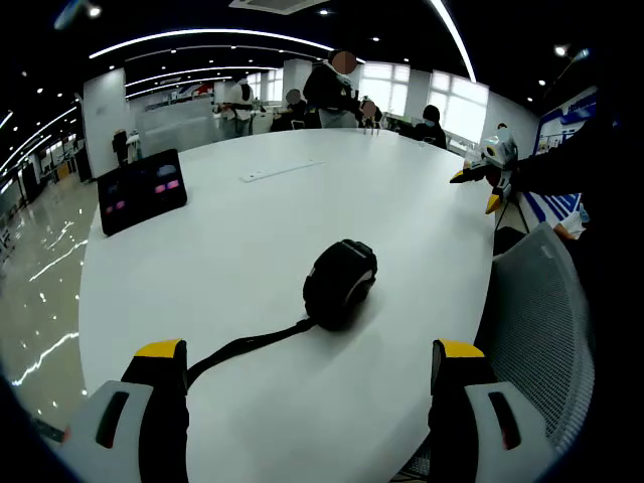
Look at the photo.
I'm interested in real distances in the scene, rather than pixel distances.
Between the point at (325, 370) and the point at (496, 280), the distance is 36.6 cm.
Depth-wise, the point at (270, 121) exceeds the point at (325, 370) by 287.2 cm.
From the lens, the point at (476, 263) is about 34.5 cm away.
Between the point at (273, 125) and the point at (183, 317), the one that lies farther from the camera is the point at (273, 125).
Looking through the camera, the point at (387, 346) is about 21.6 cm away.
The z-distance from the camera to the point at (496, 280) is 30.3 cm.
